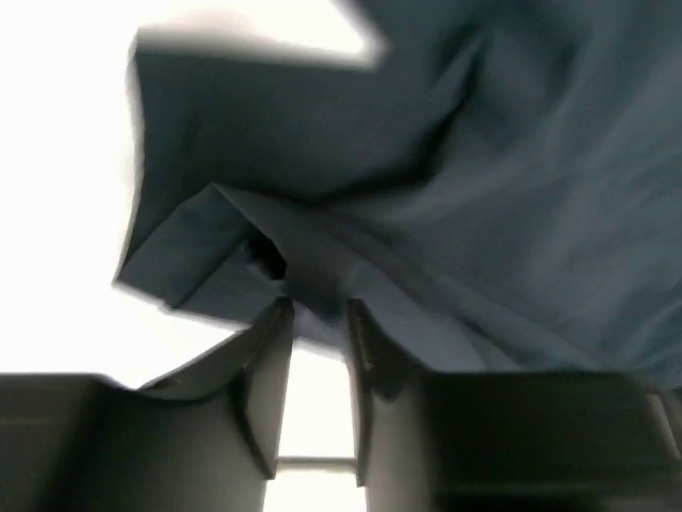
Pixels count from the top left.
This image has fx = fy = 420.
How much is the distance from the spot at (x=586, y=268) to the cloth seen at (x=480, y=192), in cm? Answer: 10.5cm
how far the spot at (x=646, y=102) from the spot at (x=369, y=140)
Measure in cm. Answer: 12.5cm
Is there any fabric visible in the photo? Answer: Yes, there is fabric visible in the photo.
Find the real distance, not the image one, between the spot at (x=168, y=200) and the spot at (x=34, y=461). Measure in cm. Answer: 17.5cm
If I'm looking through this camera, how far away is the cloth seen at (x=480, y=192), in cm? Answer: 20.5cm
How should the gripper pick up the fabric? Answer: Pinch a raised fold gently.
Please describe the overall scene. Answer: A dark, bluish-grey piece of fabric lies with folds and creases on a bright white surface. The two dark jaws of a gripper are visible at the bottom of the view, close to the fabric. The image is somewhat blurry, and the white background appears very bright.
